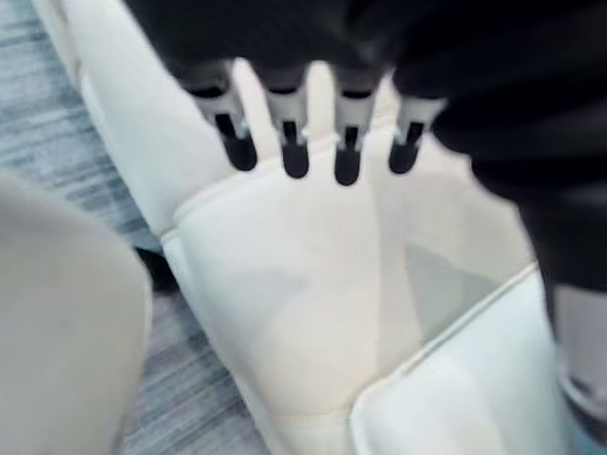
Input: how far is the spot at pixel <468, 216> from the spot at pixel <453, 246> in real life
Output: about 3.2 cm
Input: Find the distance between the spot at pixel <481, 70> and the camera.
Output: about 6.0 cm
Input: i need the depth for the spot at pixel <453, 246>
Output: about 27.9 cm
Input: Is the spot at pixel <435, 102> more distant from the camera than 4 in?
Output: no
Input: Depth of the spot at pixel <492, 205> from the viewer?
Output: about 30.3 cm
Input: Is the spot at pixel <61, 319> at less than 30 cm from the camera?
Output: yes
